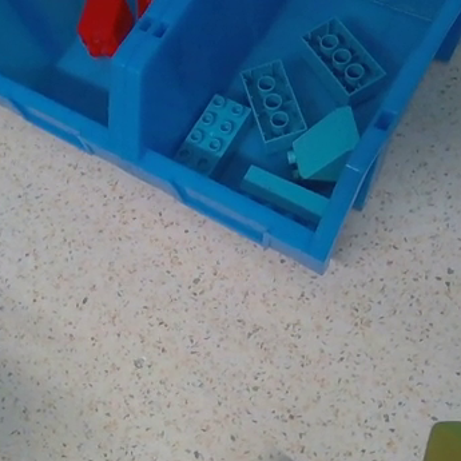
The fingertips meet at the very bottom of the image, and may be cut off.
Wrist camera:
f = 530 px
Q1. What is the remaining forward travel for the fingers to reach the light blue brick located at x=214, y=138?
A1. roughly 12.3 inches

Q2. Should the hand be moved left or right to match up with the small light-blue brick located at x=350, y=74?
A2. right

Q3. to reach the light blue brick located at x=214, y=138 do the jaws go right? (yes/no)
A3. yes

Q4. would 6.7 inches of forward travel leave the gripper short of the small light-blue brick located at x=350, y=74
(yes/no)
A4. yes

